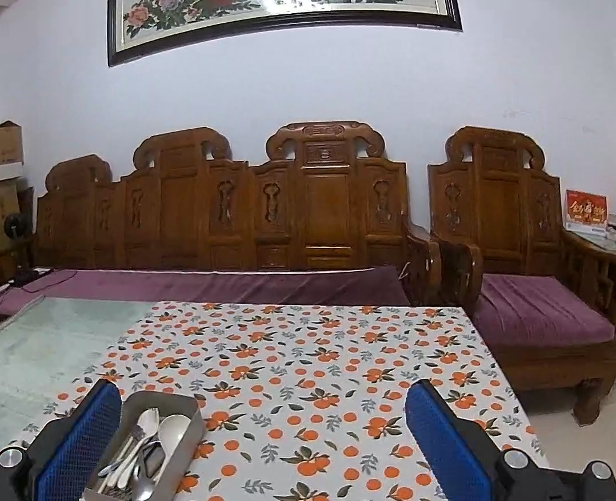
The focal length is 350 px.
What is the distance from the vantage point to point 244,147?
1.598 metres

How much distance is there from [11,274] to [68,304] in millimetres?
1084

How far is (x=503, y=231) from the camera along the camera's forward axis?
1.440 meters

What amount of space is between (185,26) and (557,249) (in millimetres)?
2104

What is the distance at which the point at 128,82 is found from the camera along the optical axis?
1570 mm

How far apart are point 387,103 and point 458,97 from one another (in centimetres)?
34.5

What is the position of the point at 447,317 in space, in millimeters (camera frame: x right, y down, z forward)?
(354, 159, 824)

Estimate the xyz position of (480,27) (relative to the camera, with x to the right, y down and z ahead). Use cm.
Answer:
(87.3, -109.7, 131.2)

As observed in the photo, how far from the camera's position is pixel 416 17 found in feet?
4.389

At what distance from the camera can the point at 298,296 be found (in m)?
1.260

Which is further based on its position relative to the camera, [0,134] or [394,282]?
[0,134]

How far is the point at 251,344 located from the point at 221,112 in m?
1.241

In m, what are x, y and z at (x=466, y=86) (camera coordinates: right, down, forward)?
(0.756, -0.774, 1.402)

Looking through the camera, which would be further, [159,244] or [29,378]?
[159,244]

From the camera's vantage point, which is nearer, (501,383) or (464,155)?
(501,383)

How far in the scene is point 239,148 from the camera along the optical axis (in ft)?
5.255

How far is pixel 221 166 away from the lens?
1.594 meters

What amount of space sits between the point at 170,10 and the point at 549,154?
2028 mm

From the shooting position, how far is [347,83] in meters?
1.476

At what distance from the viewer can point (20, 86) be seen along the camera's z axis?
1.619 metres

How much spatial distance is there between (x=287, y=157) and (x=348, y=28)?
70.3 cm

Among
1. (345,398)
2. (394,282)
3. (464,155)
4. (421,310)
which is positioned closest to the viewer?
(345,398)

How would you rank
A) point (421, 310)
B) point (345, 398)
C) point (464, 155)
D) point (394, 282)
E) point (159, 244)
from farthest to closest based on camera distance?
point (159, 244), point (464, 155), point (394, 282), point (421, 310), point (345, 398)
